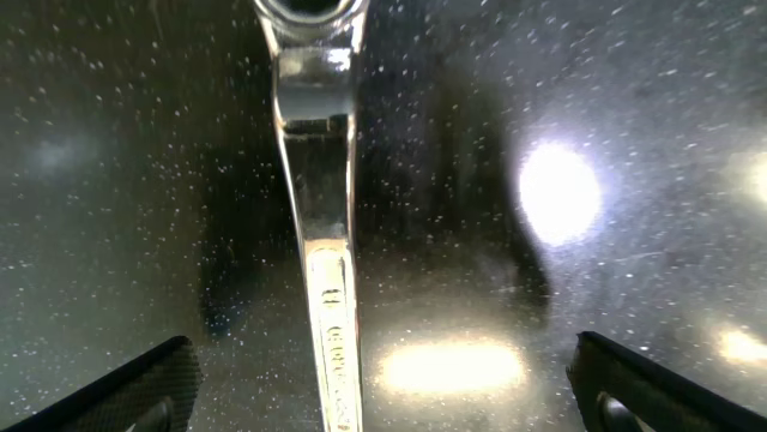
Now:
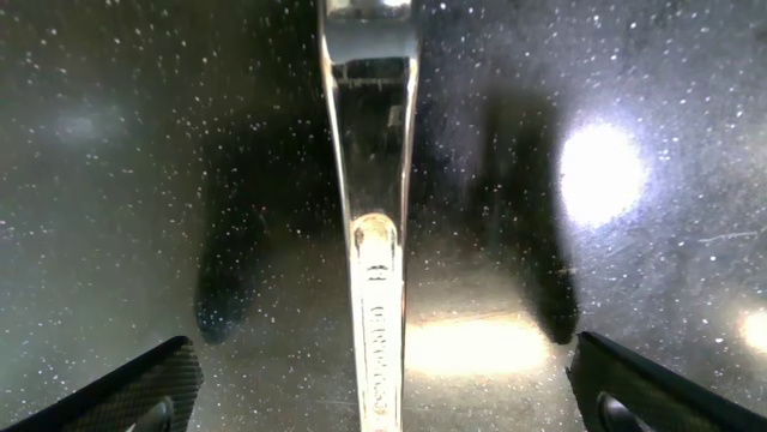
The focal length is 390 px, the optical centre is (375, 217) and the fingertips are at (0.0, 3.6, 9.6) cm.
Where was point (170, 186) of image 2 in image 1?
[146, 222]
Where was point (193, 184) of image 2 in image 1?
[166, 220]
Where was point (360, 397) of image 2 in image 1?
[324, 414]
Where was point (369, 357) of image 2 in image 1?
[330, 374]
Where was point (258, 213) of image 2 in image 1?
[226, 244]
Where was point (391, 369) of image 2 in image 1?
[350, 385]
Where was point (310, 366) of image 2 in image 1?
[278, 387]
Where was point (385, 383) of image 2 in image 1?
[346, 399]
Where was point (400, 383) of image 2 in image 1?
[360, 399]
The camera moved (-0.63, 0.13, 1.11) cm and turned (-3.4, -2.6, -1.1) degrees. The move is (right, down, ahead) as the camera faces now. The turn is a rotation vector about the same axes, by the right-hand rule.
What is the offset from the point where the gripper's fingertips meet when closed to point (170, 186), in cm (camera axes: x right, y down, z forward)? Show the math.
Same point in image 1: (146, 222)
Lens distortion: small
Corrected for the turn = (146, 222) rotated by (3.4, 2.6, 1.1) degrees = (169, 195)
Parallax in y = 195 - 186 = 9 px, too small to triangulate
Depth by eye: about 8.4 cm
Right of the camera = (x - centre x) * depth / focal length = (170 - 375) * 8.4 / 390 = -4.4 cm
Down from the camera = (y - centre y) * depth / focal length = (186 - 217) * 8.4 / 390 = -0.7 cm
Offset = (right, down, depth) - fingertips = (-4.4, -0.7, 8.4) - (0.0, 3.6, 9.6) = (-4.4, -4.3, -1.2) cm
Would the fingertips close on that exact spot? no
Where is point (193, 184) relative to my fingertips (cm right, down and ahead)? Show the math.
Same point in image 1: (166, 220)
Lens distortion: small
Corrected for the turn = (166, 220) rotated by (3.4, 2.6, 1.1) degrees = (188, 193)
Parallax in y = 193 - 184 = 9 px, too small to triangulate
Depth by eye: about 8.3 cm
Right of the camera = (x - centre x) * depth / focal length = (193 - 375) * 8.3 / 390 = -3.9 cm
Down from the camera = (y - centre y) * depth / focal length = (184 - 217) * 8.3 / 390 = -0.7 cm
Offset = (right, down, depth) - fingertips = (-3.9, -0.7, 8.3) - (0.0, 3.6, 9.6) = (-3.9, -4.3, -1.3) cm
Would the fingertips close on that exact spot? no
